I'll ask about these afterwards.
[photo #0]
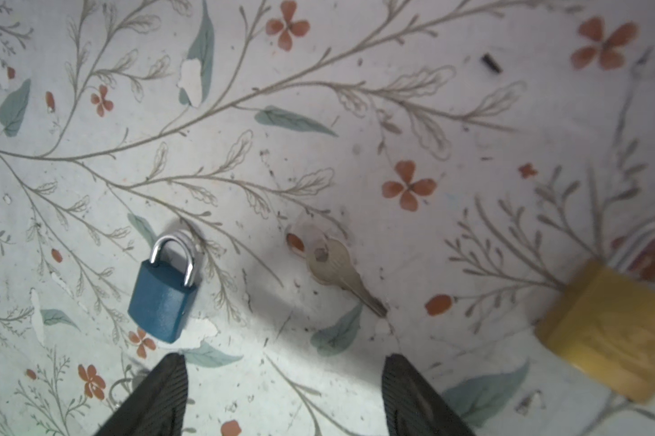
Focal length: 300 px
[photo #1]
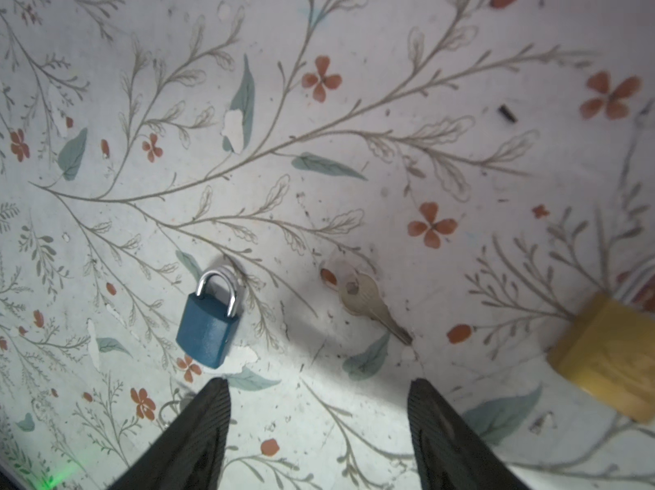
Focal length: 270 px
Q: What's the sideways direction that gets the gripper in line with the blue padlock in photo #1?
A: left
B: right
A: A
